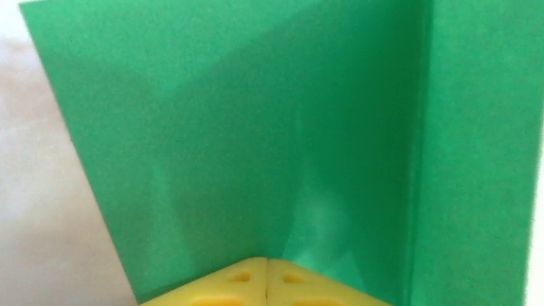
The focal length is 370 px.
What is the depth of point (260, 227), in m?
0.082
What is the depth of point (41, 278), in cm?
6.0
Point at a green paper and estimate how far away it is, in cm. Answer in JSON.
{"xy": [330, 114], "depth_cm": 8.2}
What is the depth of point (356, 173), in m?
0.089
